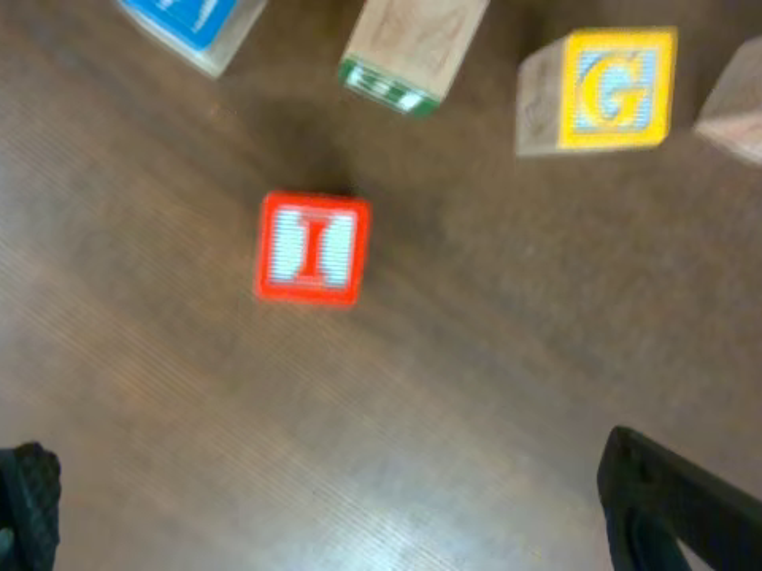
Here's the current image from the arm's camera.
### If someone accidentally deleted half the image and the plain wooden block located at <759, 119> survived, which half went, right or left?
Left.

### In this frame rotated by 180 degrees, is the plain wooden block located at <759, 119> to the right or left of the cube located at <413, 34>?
Left.

